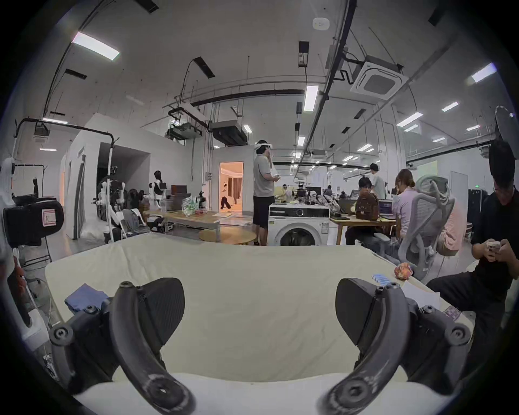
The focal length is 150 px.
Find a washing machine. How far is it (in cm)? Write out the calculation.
Pixel: (296, 224)
Edges: (268, 224), (329, 224)
Apparent span = 329 - 268 = 61 px
True span ≈ 58.5 cm
Distance = focal length * true span / apparent span = 150 * 58.5 / 61 = 143.9 cm
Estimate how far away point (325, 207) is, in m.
1.381
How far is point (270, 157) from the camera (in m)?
2.236
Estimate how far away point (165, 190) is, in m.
3.616
